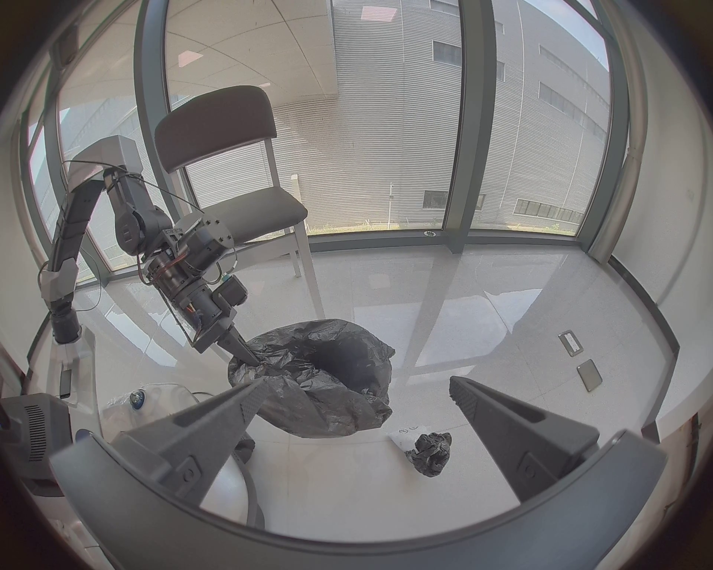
I want to know how far the point at (430, 397) is from the camera. [meters] Leave out the unit.
Answer: 0.488
I want to know how far the point at (342, 264) is from the camera. [meters] Leave out the unit.
Answer: 0.966
I want to know how far the point at (468, 240) is from the camera. [meters] Leave out the unit.
Answer: 1.046
